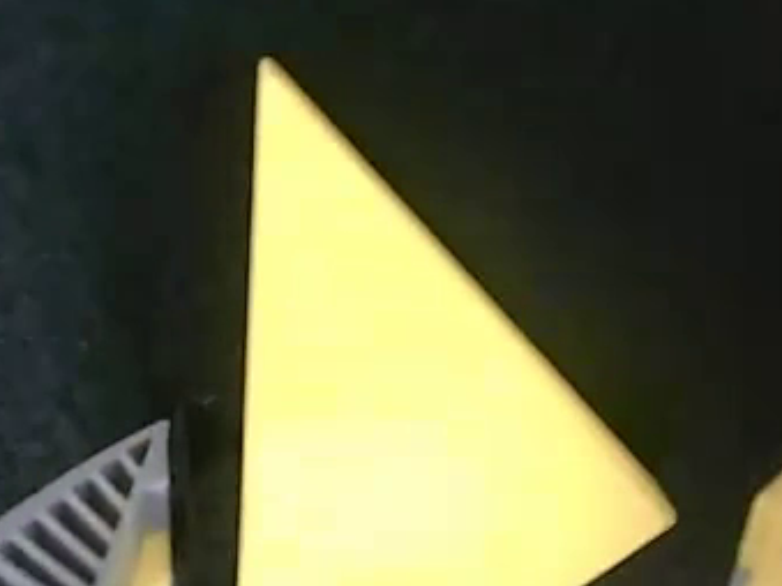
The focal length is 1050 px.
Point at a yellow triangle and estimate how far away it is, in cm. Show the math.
Pixel: (434, 534)
Endpoints: (245, 438), (628, 453)
Apparent span = √((628 − 245)² + (453 − 438)²) = 383 px
Physical span ≈ 4.3 cm
Depth = focal length × physical span / apparent span = 1050 × 4.3 / 383 = 11.8 cm
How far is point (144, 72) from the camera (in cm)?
10.3
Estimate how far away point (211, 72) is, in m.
0.103
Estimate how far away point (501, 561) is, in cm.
12.2
